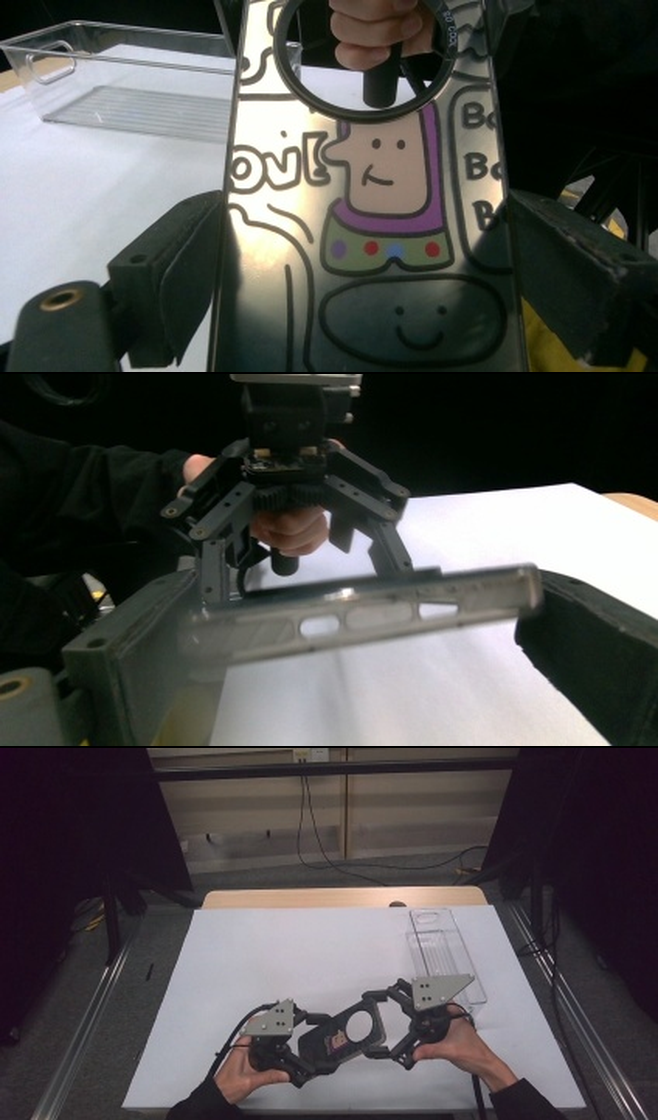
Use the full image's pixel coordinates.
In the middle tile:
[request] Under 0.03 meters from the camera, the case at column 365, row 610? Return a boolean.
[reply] false
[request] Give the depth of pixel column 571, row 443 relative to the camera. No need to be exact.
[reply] 118 centimeters
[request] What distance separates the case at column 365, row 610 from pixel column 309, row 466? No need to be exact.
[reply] 15 centimeters
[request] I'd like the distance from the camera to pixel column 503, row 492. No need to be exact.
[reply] 52 centimeters
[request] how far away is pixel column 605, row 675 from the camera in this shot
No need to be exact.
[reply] 6 centimeters
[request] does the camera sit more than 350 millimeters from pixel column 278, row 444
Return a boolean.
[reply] false
